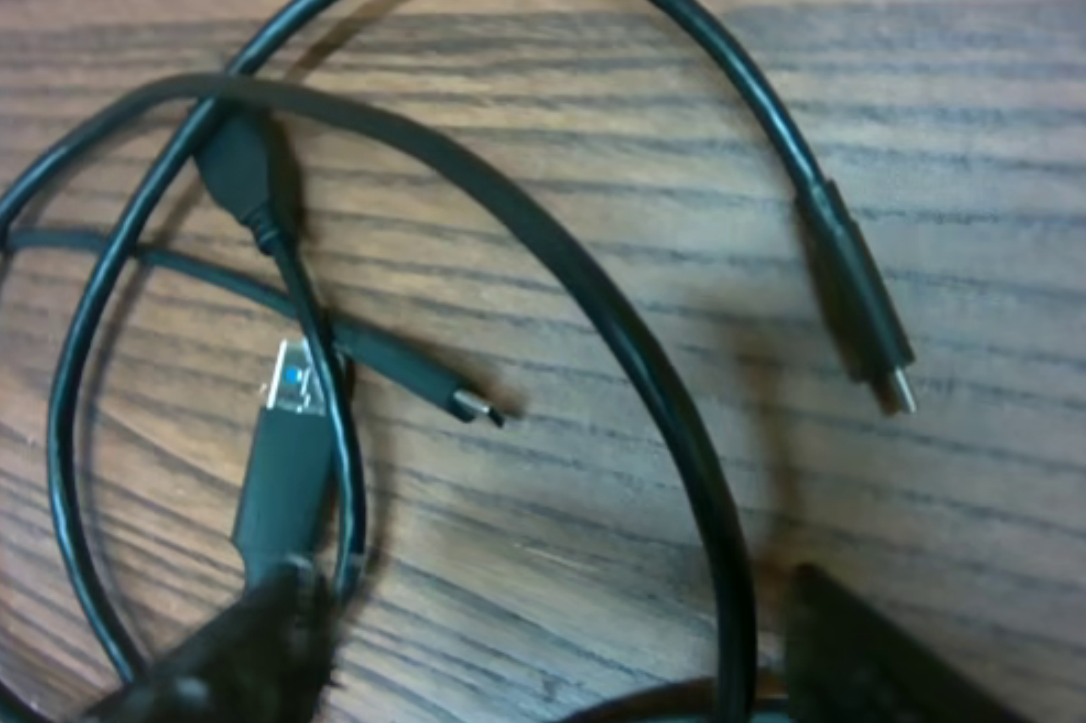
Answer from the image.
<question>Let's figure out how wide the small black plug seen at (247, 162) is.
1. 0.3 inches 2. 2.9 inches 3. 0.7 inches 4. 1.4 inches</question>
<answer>3</answer>
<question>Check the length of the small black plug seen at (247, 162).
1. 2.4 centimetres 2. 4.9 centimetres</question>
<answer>1</answer>
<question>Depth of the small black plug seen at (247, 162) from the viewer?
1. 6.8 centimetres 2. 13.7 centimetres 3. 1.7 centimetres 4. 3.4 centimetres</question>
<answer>2</answer>
